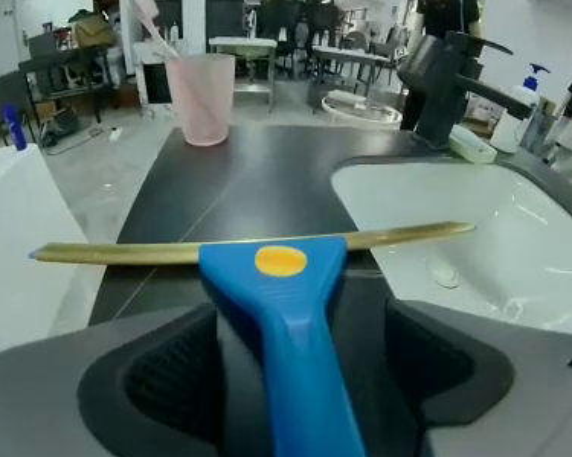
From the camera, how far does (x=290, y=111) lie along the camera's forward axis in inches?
106.47

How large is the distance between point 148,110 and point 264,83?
1.541m

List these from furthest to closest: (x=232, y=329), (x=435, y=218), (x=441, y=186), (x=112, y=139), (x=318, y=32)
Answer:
(x=318, y=32) → (x=112, y=139) → (x=441, y=186) → (x=435, y=218) → (x=232, y=329)

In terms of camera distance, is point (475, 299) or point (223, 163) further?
point (223, 163)

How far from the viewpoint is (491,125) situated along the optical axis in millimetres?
3254

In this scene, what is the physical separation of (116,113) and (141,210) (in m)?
3.306

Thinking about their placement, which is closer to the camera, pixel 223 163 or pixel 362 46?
pixel 223 163

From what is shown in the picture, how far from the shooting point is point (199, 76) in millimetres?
207

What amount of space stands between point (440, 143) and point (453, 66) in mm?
129

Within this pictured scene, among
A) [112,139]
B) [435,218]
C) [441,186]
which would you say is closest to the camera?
[435,218]

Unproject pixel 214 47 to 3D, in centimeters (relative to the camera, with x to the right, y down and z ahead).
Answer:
(-91.9, -215.8, 224.1)

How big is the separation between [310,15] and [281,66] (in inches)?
40.49

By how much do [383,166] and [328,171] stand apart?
0.283 ft

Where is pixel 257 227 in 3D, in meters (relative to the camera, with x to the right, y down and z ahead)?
(-0.024, 0.000, 0.193)

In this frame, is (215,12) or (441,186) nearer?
(441,186)

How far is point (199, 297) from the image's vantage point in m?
0.147

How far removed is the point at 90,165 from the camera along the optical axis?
159.9 cm

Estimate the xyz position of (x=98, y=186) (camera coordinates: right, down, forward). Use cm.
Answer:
(-138.0, -25.8, 143.6)

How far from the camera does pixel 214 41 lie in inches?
79.04

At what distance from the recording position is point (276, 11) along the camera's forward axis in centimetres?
209.4

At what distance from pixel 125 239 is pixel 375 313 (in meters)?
0.195

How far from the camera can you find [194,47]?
7.066 feet

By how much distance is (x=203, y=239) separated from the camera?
0.181 m
